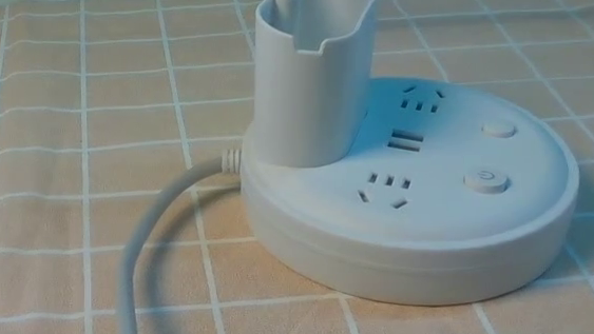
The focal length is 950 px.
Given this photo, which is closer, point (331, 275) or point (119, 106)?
point (331, 275)

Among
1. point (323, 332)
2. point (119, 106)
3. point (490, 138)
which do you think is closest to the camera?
point (323, 332)

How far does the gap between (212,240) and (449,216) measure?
0.097m

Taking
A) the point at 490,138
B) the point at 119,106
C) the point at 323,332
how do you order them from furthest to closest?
the point at 119,106 > the point at 490,138 > the point at 323,332

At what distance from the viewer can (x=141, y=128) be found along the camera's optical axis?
1.525ft

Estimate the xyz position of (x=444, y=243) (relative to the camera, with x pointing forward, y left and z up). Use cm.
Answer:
(34.7, -5.2, -2.7)

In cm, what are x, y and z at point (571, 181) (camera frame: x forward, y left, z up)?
(38.6, -10.5, -0.6)

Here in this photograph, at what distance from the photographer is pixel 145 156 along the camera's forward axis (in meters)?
0.443

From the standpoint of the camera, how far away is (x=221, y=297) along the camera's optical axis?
361 mm

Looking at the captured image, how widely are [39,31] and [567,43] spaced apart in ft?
0.984

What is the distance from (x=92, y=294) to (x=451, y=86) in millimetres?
188

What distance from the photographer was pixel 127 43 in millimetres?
541

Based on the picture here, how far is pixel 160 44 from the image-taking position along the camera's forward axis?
0.542 meters

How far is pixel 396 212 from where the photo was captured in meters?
0.358

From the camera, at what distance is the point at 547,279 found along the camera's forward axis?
37.8 centimetres

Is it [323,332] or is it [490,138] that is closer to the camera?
[323,332]

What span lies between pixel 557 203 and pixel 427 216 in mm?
52

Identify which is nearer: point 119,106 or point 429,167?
point 429,167

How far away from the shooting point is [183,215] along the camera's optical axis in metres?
0.404

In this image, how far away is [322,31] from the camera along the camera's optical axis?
0.394 metres

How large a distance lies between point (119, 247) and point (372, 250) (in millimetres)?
106

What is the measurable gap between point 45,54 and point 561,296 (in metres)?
0.308

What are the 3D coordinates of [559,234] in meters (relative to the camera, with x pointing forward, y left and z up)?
(0.375, -0.098, -0.026)
